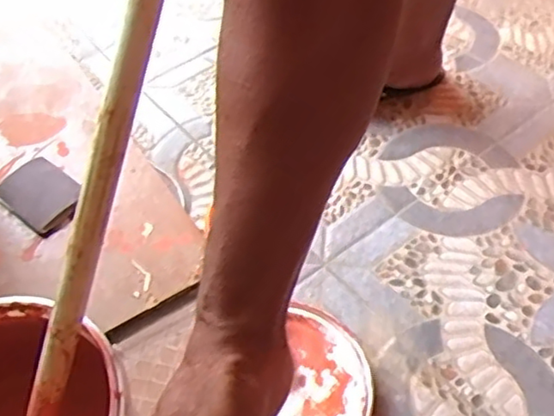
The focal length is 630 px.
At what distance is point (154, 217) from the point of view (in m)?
0.730

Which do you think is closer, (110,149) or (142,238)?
(110,149)

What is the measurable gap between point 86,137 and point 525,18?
0.661 meters

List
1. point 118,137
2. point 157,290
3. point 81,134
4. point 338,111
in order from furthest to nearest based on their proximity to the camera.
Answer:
1. point 81,134
2. point 157,290
3. point 118,137
4. point 338,111

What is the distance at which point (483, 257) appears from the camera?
697 millimetres

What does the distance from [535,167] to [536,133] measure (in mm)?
55

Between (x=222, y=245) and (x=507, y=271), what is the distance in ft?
1.432

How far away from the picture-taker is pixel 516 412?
590 mm

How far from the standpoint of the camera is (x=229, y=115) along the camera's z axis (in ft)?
1.129

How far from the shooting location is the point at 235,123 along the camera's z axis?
34.1cm

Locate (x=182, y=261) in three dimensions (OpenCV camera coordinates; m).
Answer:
(-0.104, 0.059, 0.688)

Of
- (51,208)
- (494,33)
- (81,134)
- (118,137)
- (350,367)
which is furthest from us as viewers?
(494,33)

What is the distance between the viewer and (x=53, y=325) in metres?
0.423

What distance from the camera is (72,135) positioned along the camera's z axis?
82.5cm

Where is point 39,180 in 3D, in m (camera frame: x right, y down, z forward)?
(-0.296, -0.035, 0.773)

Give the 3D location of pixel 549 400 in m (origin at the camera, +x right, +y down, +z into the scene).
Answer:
(0.252, 0.178, 0.600)

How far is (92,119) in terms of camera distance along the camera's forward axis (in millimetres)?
844

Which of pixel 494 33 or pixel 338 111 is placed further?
pixel 494 33

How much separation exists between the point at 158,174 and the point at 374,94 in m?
0.469

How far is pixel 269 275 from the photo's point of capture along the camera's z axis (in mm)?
357

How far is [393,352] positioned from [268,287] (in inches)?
12.36

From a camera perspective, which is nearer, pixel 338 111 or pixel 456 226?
pixel 338 111

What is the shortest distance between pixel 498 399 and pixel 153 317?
34.6 centimetres
